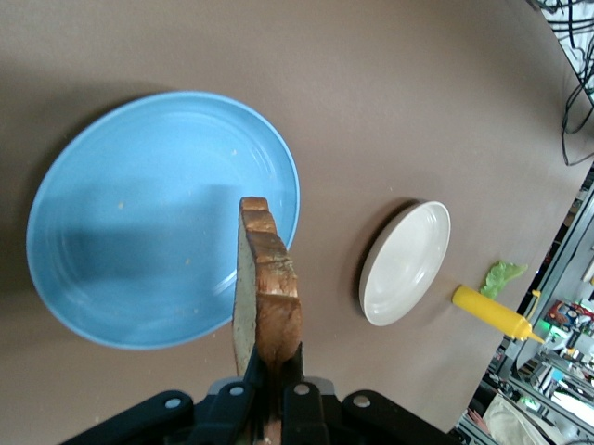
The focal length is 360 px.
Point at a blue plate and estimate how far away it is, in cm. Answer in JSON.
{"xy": [133, 227], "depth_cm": 25.1}
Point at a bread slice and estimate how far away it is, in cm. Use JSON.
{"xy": [266, 310], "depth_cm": 13.1}
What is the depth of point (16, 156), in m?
0.20
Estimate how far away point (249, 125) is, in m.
0.28
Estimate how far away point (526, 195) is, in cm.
84.2
